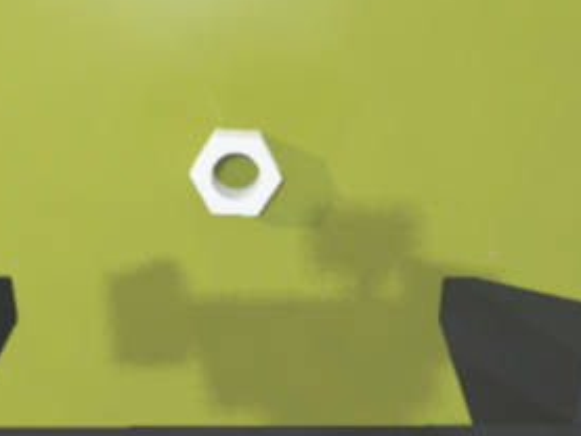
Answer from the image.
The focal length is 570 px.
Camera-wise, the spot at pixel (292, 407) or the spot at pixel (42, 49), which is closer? the spot at pixel (42, 49)
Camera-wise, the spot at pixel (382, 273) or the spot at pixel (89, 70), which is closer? the spot at pixel (89, 70)
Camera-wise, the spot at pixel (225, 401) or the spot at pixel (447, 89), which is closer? the spot at pixel (447, 89)
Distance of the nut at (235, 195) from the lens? 9.5 inches
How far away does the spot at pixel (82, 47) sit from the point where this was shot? 8.9 inches
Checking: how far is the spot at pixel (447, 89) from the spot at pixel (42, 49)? 6.6 inches
